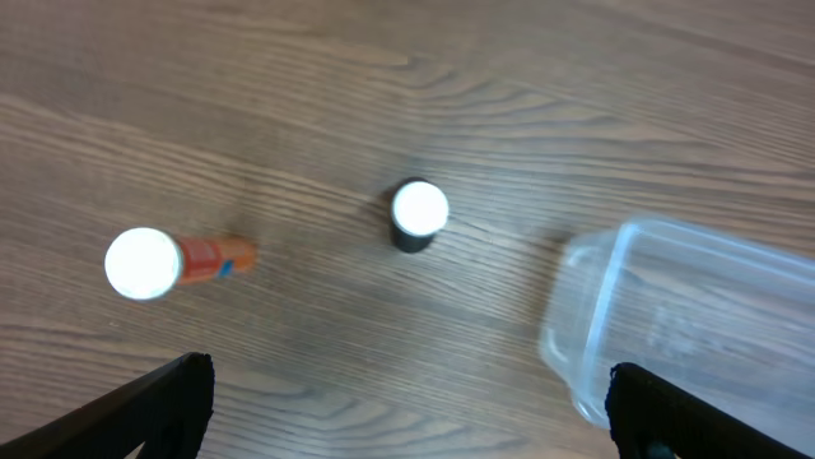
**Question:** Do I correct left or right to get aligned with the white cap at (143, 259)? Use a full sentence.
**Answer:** Horizontally, the white cap at (143, 259) is offset from the gripper to the left.

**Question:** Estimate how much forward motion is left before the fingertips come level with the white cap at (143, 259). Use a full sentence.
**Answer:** For the fingertips to be even with the white cap at (143, 259), the arm must advance 0.099 m.

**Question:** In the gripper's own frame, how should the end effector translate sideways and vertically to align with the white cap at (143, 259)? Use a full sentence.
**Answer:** Aligning the claw with the white cap at (143, 259) in the gripper's frame takes 0.127 m to the left and 0.026 m down.

